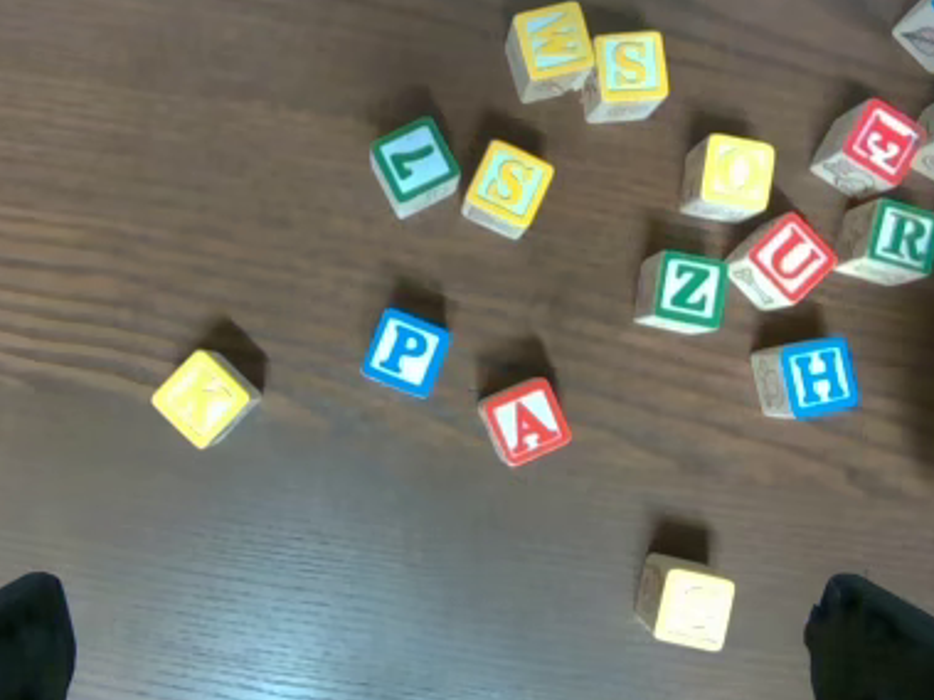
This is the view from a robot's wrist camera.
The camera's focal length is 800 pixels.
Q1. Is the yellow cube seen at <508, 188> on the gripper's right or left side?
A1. right

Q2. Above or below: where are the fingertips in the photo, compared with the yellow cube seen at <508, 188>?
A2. below

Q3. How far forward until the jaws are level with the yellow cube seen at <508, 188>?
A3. 26.4 cm

